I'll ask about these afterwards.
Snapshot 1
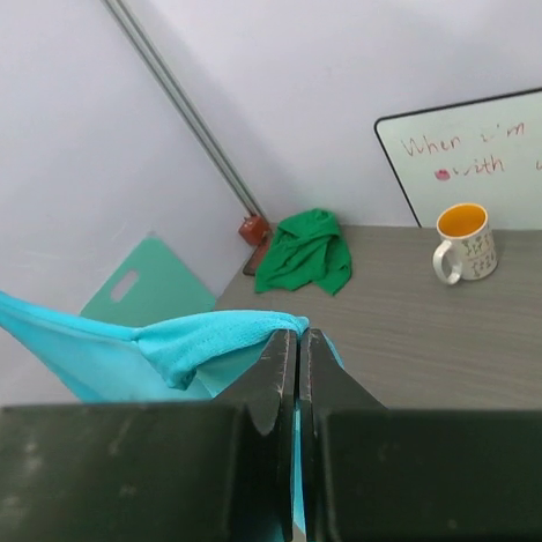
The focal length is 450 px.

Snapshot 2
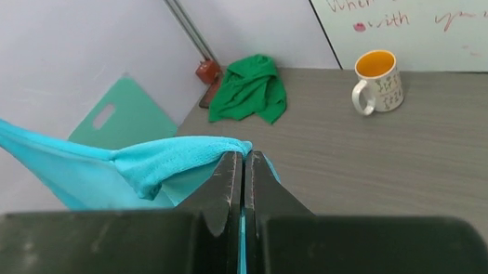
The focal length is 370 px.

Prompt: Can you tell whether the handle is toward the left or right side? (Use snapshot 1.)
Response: Right.

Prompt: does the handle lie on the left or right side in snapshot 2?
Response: Right.

